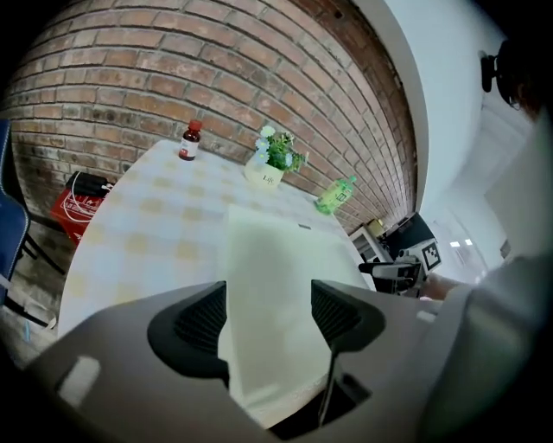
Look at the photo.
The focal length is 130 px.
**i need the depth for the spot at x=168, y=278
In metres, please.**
Maybe 0.130 metres.

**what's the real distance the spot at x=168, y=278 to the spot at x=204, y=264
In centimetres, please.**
They're about 5.3 centimetres apart.

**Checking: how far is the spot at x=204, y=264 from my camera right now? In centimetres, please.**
That's 17.1 centimetres.

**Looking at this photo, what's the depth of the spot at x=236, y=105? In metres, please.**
Approximately 0.290 metres.

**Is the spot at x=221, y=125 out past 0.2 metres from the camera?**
Yes

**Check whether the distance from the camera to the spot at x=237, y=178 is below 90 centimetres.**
Yes

